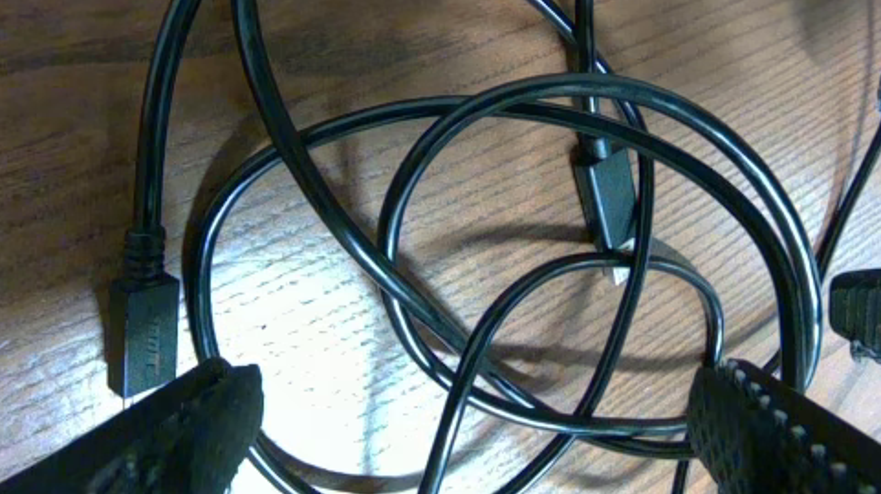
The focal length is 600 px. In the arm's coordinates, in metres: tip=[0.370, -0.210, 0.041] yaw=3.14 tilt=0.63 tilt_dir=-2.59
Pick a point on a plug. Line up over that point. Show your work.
Plug: at (143, 291)
Going straight down, the gripper lands at: (360, 302)
Gap right in the image ≈ -0.044 m
Gap up in the image ≈ 0.012 m
Image right, in the arm's axes = (cos(yaw), sin(yaw)) = (cos(3.14), sin(3.14)) = (-1.000, 0.002)
Image up, in the arm's axes = (-sin(yaw), cos(yaw)) = (-0.002, -1.000)
Move = gap right × image right + gap up × image up = -0.044 × (-1.000, 0.002) + 0.012 × (-0.002, -1.000) = (0.044, -0.012) m
Goal = tip + move = (0.370, -0.210) + (0.044, -0.012) = (0.414, -0.222) m
Distance to move = √(0.044² + (-0.012)²) = 0.046 m
Lined up before the move (within 0.02 m)? 0.046 ≥ 0.02, so no
